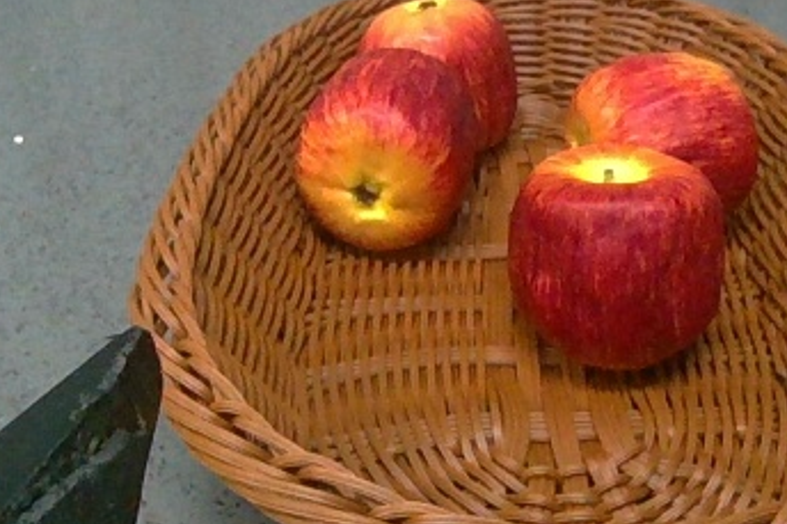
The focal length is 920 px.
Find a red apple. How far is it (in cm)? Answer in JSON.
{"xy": [678, 104], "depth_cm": 32.2}
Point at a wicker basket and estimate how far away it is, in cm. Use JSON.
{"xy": [550, 509], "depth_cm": 24.5}
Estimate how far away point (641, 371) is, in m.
0.295
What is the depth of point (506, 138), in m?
0.424
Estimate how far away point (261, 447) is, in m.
0.196
